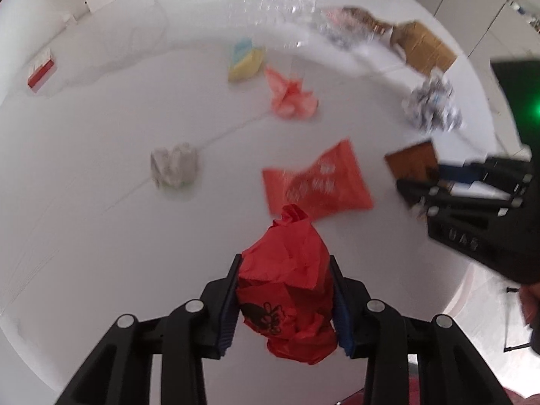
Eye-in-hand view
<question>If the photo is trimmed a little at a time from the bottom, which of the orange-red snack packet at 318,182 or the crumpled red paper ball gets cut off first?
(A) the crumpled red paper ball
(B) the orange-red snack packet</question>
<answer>A</answer>
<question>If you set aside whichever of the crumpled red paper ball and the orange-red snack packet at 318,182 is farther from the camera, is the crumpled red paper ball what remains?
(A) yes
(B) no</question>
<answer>A</answer>
